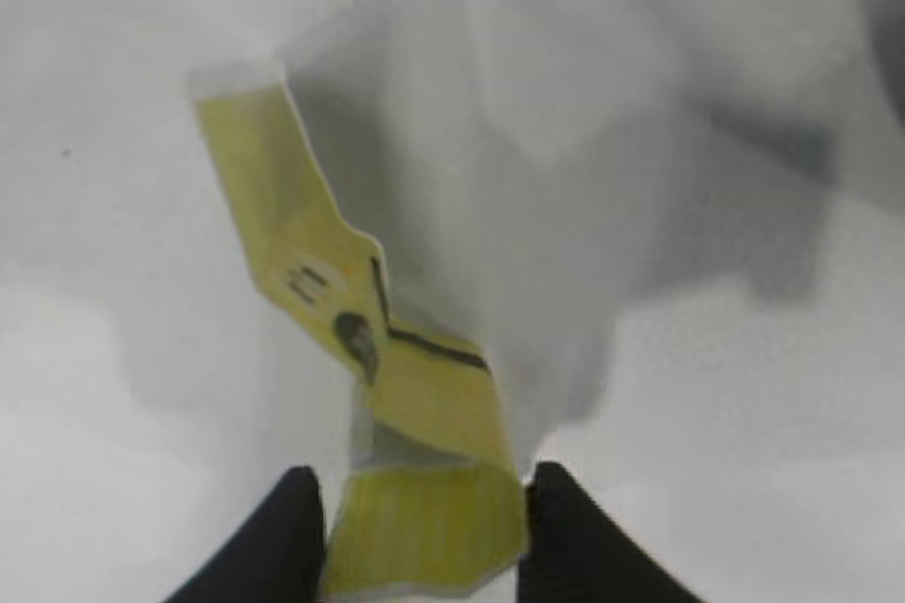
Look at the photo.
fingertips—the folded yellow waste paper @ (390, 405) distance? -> Something like 0.6 in.
